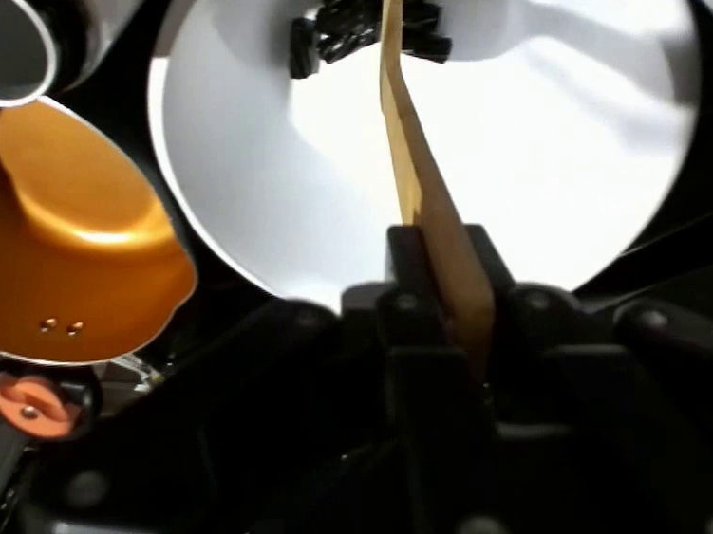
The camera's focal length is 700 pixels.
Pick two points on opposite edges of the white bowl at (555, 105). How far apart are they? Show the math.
Physical size ~ 26.2 cm
Edges: (149, 96), (696, 49)
Apparent size = sqrt((696 - 149)**2 + (96 - 49)**2) = 549 px
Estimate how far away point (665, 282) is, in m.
0.370
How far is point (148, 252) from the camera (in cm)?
57.4
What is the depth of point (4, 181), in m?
0.565
